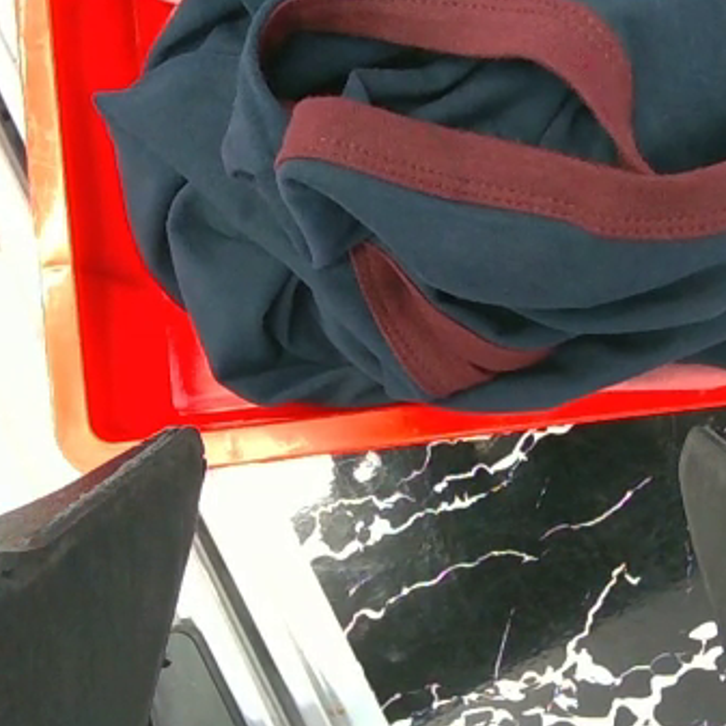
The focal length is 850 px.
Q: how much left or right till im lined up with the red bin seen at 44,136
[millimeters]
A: Looks like 139 mm left.
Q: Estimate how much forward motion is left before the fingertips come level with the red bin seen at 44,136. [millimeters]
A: The red bin seen at 44,136: 161 mm.
